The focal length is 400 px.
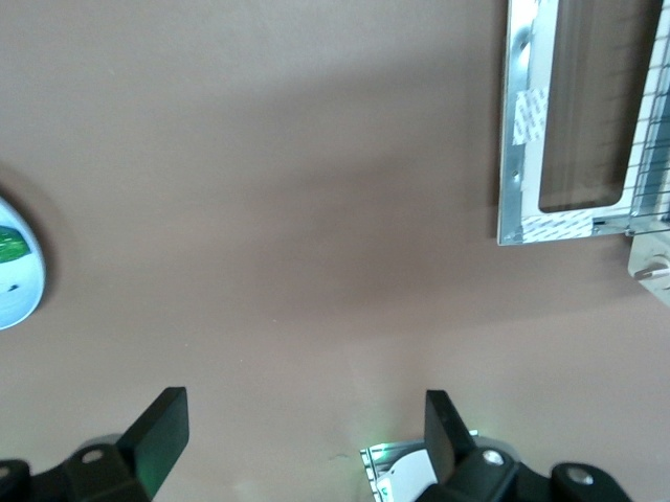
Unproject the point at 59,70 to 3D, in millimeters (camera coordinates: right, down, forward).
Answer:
(-277, -179, 395)

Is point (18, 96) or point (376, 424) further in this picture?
point (376, 424)

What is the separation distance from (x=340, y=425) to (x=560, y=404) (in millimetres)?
352

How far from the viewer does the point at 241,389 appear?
606 millimetres

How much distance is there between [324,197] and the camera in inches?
18.22

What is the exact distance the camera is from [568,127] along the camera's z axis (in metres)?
0.43

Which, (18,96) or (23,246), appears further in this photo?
(23,246)

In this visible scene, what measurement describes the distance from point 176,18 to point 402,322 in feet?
1.42

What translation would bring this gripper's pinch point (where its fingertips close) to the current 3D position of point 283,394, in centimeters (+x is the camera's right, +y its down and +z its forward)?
(-7.6, 16.5, 45.8)

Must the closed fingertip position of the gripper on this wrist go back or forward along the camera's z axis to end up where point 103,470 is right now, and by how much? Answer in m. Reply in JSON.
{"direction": "back", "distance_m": 0.065}

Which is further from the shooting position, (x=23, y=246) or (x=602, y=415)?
(x=602, y=415)

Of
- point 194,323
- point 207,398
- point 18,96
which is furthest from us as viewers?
point 207,398

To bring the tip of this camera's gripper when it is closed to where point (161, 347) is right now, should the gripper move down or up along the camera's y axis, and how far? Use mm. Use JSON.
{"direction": "down", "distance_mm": 82}

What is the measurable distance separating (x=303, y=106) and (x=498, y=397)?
52.0 centimetres

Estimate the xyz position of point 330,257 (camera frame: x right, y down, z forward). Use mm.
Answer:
(-12, 7, 500)

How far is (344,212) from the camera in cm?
47.3

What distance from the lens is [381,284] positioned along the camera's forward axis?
1.712ft

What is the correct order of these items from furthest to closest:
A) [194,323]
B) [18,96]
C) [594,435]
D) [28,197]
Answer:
[594,435] → [194,323] → [28,197] → [18,96]

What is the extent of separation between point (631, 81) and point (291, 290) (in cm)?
44.1

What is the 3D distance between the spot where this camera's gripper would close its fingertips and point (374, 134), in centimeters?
33.1

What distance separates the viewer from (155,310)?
1.752ft

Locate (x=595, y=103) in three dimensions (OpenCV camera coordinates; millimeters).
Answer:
(268, -157, 419)

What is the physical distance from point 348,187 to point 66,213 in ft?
1.08

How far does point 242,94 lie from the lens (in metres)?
0.41

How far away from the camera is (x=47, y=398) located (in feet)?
2.00

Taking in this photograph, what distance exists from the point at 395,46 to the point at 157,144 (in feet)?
0.87

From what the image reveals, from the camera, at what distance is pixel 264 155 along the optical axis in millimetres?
438
